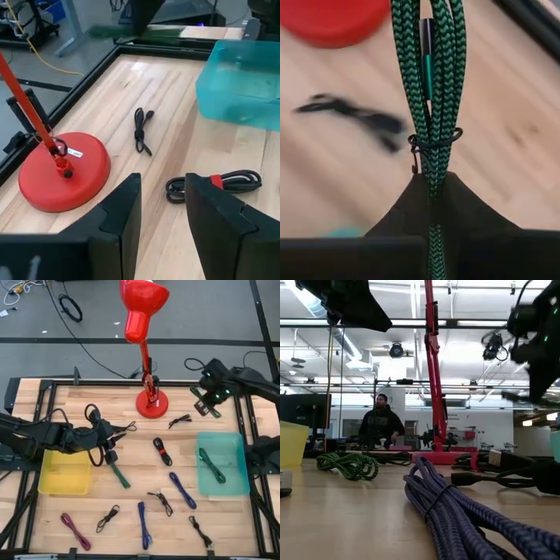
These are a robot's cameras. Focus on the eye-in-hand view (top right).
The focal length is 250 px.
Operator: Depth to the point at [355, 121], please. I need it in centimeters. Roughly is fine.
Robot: It's about 26 centimeters away.
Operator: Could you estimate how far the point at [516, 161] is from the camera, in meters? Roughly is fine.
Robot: I'd say 0.26 meters.
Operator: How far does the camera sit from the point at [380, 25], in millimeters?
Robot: The camera is 251 millimeters from the point at [380, 25].
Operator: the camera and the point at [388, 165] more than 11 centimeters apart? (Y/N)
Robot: Y
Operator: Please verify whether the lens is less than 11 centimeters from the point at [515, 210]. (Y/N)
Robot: N
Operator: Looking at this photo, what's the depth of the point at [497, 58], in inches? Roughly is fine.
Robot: Maybe 10 inches.
